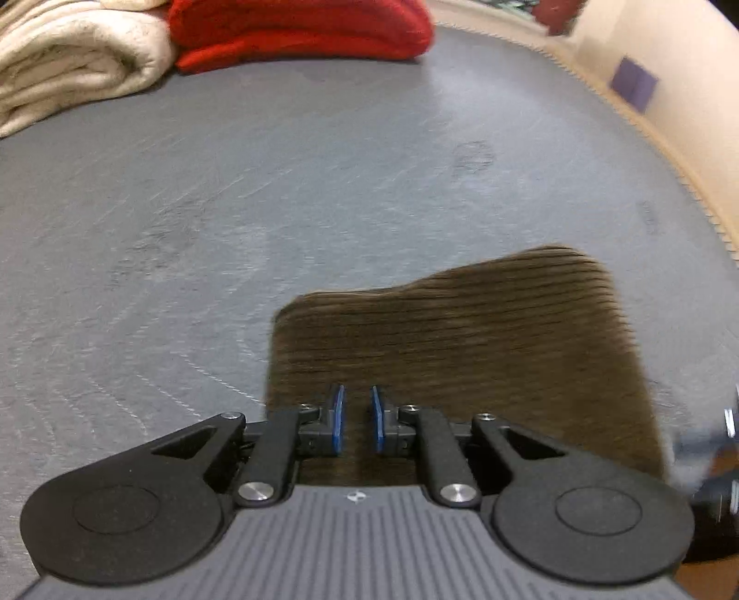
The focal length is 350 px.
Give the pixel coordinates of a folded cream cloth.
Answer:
[69,70]

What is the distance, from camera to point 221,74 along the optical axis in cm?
56.5

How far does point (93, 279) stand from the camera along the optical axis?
0.270 metres

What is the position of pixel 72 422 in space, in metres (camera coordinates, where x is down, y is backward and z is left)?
(0.086, -0.190, 0.220)

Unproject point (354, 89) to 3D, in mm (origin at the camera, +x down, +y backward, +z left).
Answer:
(-400, -525, 0)

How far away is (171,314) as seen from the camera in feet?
0.828

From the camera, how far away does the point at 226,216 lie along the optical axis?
320 millimetres

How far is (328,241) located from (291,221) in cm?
4.6

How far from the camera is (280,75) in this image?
556 mm

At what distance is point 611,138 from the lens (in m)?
0.568

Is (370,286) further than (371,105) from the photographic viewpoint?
No

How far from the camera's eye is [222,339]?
24.2 centimetres

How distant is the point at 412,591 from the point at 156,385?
9.26 inches

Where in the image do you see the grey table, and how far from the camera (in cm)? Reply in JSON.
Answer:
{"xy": [277, 185], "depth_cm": 35.1}

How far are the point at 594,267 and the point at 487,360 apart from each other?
0.087 m

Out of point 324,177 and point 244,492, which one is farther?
point 324,177

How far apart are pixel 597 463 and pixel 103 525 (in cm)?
10.7

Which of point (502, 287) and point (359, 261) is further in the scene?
point (359, 261)

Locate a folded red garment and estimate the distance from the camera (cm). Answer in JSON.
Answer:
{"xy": [300, 33], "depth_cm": 54.2}

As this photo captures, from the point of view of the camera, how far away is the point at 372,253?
0.975 ft
